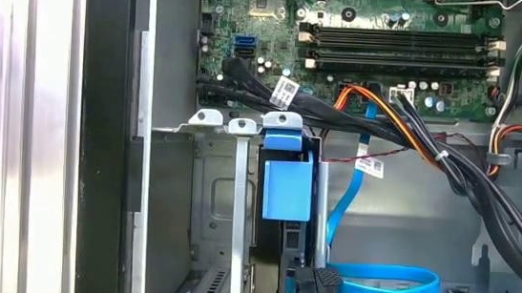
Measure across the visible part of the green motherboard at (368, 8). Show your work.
Actual span ~ 24.2 cm
Opposite edges: (203, 1), (501, 14)
Apparent span = sqrt((501 - 203)**2 + (14 - 1)**2) = 298 px
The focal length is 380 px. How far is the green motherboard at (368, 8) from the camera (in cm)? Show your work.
Distance = focal length * actual span / apparent span = 380 * 24.2 / 298 = 30.9 cm
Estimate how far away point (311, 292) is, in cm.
14.2
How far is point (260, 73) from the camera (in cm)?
30.6
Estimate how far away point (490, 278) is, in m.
0.31
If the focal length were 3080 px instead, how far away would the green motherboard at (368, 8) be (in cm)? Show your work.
Distance = focal length * actual span / apparent span = 3080 * 24.2 / 298 = 250.1 cm
